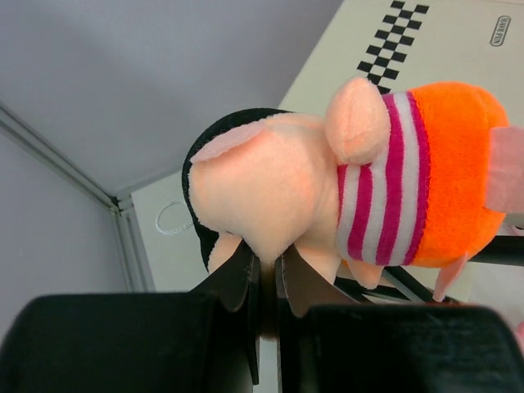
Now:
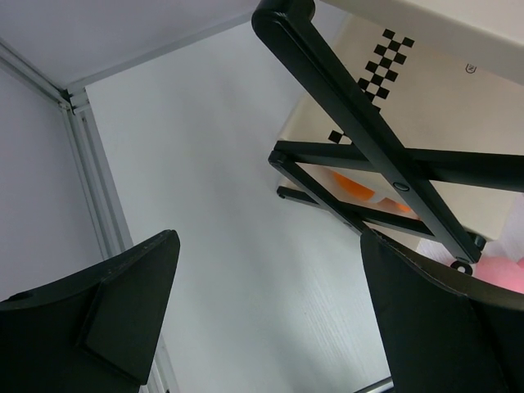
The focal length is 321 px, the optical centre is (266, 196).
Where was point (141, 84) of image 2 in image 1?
[174, 188]
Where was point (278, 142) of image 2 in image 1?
hidden
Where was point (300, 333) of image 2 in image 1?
out of view
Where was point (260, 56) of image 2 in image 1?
hidden
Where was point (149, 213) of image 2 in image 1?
hidden
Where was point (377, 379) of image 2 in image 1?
out of view
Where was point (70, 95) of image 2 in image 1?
[118, 200]
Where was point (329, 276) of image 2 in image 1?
hidden
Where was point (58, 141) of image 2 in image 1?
[107, 237]
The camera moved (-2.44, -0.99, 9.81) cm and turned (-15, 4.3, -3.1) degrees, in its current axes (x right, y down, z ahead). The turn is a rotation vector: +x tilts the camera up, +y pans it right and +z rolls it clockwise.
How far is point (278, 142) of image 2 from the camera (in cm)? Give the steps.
In image 1: hidden, so can't triangulate
Estimated depth ≈ 35.3 cm
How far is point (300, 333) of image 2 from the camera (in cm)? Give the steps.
In image 1: out of view, so can't triangulate
Estimated depth ≈ 51.7 cm
